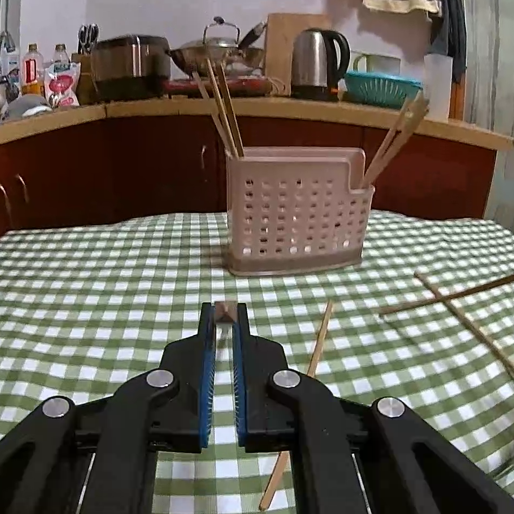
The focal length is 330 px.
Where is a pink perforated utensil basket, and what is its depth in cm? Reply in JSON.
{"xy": [298, 203], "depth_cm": 37.5}
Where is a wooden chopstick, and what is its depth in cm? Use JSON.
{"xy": [460, 316], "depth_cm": 31.0}
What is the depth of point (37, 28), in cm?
111.8
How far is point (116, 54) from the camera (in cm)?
94.1
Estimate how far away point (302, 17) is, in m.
1.088
